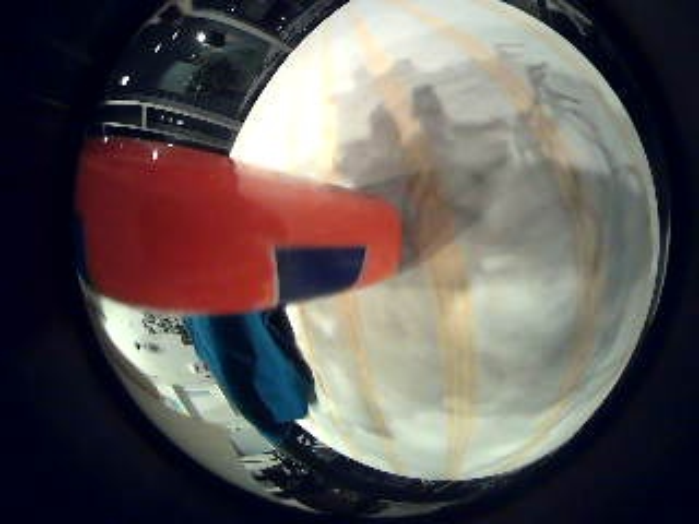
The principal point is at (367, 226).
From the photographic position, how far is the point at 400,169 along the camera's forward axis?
94 millimetres

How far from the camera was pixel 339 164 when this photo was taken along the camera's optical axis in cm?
12.3

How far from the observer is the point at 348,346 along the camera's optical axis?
9.8cm

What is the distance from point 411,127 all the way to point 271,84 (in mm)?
538

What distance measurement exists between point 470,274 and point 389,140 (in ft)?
0.293

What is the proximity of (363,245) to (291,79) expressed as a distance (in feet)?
1.224

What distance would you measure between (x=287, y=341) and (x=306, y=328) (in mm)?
37

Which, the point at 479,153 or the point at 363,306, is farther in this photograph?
the point at 363,306

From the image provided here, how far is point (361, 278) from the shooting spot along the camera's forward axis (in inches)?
2.52

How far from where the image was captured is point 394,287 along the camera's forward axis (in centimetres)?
8.7

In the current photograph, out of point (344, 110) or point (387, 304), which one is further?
point (344, 110)

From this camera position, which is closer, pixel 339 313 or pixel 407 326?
pixel 407 326

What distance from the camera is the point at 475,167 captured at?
7.1 cm

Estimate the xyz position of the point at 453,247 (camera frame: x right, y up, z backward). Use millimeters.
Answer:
(39, -16, -73)

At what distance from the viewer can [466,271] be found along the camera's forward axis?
0.068 meters

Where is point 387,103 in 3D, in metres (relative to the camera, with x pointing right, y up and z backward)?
(0.012, 0.081, -0.107)

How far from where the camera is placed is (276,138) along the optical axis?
212 mm

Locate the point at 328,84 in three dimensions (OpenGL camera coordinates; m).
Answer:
(-0.050, 0.153, -0.159)

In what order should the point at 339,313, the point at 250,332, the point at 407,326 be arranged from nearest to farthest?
the point at 407,326 < the point at 339,313 < the point at 250,332

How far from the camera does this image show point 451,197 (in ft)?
0.251

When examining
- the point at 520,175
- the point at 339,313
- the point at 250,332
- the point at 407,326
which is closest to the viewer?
the point at 520,175

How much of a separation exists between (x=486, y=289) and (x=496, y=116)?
0.087 metres

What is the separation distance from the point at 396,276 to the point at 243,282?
7.4 centimetres
